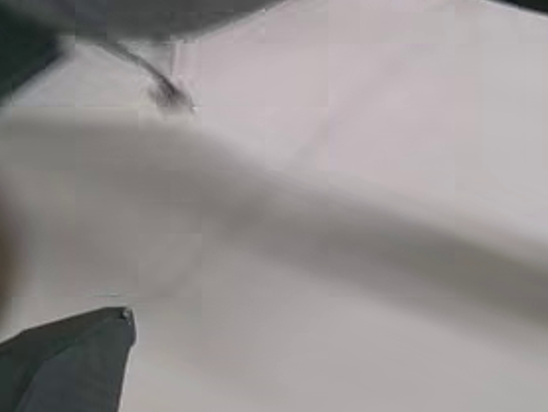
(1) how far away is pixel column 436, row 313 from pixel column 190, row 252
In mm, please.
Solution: Approximately 132 millimeters
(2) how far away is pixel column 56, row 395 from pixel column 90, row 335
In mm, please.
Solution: Approximately 11 millimeters
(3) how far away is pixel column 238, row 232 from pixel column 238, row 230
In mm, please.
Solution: Approximately 2 millimeters
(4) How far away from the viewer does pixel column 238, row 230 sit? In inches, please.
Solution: Approximately 17.1 inches
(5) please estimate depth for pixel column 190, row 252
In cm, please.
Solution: Approximately 41.6 centimeters
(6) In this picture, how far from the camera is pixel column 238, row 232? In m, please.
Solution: Approximately 0.432 meters
